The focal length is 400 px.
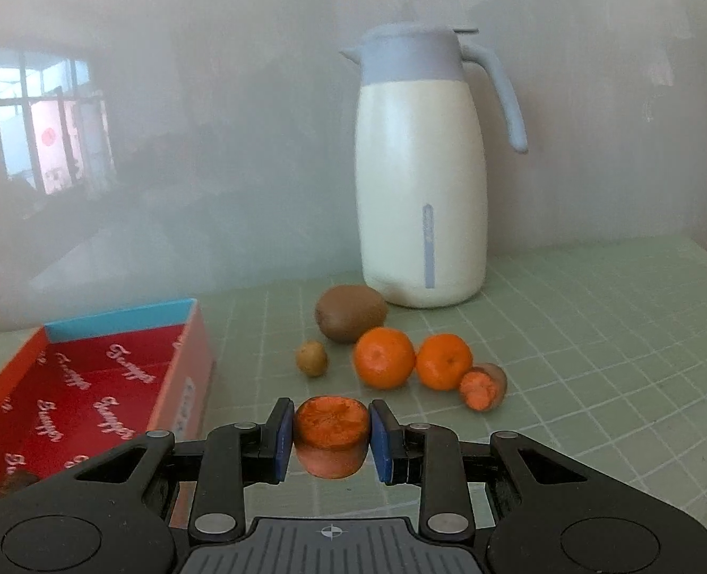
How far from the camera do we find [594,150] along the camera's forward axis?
0.45 m

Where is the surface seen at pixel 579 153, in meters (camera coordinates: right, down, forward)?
(0.306, -0.184, 0.453)

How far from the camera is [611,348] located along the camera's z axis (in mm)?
280

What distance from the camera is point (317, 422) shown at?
0.398 feet

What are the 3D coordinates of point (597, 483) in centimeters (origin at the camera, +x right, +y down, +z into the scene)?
(5.2, 4.0, 6.4)

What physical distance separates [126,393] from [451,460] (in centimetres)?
28.8

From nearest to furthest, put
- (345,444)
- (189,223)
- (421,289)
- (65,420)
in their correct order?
1. (345,444)
2. (65,420)
3. (421,289)
4. (189,223)

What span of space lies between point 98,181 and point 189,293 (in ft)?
0.61

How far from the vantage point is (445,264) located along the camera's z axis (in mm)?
347

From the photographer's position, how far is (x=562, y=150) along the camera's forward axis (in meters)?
0.45

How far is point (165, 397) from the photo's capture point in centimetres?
18.9

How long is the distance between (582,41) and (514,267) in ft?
1.10

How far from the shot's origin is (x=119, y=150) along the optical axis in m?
0.39

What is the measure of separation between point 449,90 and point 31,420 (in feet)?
1.47

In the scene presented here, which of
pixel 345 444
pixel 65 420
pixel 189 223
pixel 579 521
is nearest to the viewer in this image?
pixel 579 521

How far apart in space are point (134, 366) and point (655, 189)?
73.5 centimetres

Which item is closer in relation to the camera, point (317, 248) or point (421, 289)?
point (421, 289)

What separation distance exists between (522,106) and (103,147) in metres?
0.51

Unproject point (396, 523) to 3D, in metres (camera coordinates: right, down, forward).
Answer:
(0.008, 0.040, 0.059)

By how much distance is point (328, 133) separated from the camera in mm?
418

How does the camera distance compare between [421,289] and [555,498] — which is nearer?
[555,498]

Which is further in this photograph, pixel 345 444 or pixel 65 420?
pixel 65 420

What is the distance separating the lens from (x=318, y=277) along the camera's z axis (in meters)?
0.46
